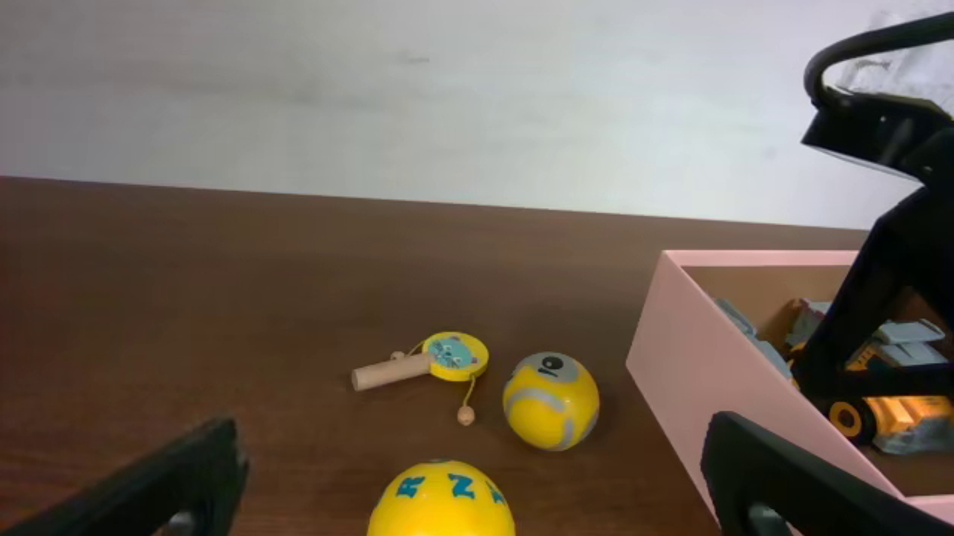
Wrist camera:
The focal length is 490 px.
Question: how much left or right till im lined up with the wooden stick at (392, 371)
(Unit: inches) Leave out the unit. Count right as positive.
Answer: -2.3

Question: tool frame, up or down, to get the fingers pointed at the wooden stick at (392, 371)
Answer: down

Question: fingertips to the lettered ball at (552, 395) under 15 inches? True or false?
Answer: True.

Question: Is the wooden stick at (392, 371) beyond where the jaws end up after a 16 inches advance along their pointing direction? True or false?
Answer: False.

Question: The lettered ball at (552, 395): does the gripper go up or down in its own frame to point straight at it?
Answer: down

